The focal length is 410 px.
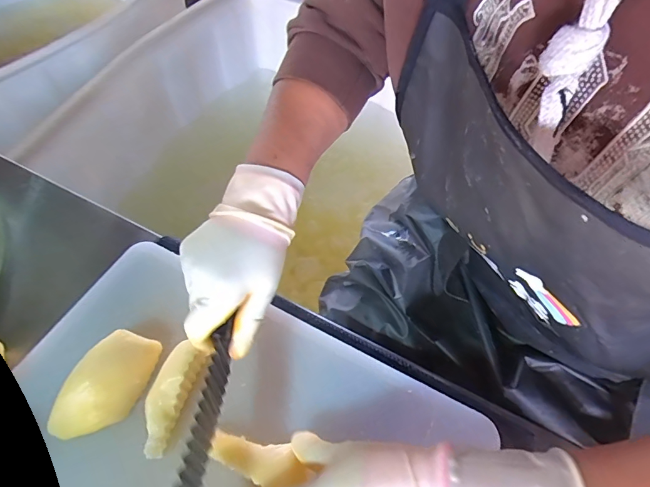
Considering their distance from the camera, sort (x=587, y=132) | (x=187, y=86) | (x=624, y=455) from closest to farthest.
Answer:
(x=587, y=132) < (x=624, y=455) < (x=187, y=86)

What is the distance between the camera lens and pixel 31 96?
91.4cm

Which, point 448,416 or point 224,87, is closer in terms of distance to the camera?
point 448,416

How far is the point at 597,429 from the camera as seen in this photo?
1.213ft

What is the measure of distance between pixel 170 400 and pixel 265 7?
1045 mm

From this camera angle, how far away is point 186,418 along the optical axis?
0.332 m

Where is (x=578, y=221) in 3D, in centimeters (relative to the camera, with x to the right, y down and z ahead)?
(10.3, -0.9, 16.5)

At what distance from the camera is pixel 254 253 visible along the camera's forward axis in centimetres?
29.6

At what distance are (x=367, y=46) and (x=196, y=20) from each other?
29.71 inches

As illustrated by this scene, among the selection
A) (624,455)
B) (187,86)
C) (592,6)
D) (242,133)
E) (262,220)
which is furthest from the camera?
(242,133)

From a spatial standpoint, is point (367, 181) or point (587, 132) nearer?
point (587, 132)

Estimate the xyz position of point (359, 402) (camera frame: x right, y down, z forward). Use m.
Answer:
(0.030, 0.136, 0.348)

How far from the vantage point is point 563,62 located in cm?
17.2

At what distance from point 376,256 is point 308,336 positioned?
136 mm

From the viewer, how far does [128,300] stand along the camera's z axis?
0.379 meters

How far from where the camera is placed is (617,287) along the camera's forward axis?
175 millimetres

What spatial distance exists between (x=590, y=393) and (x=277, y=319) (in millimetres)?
294

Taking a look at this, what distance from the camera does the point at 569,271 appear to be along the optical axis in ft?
0.622

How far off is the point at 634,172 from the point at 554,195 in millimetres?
43

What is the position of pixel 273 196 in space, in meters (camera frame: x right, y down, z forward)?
(-0.040, -0.036, 0.312)

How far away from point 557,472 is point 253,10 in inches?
44.58

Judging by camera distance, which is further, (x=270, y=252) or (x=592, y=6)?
(x=270, y=252)

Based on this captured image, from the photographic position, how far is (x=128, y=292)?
38.4 cm
